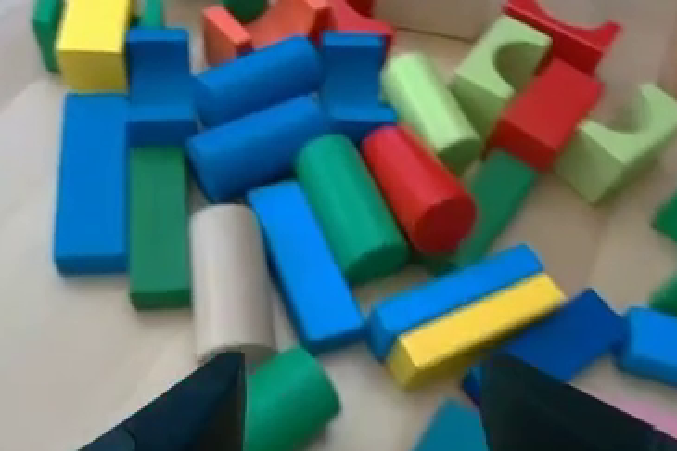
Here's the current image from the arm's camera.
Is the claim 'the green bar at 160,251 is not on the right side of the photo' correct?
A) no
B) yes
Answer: B)
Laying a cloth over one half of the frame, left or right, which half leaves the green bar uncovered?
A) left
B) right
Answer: B)
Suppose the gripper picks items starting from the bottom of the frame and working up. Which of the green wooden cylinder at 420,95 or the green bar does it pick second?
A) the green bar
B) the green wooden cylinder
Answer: B)
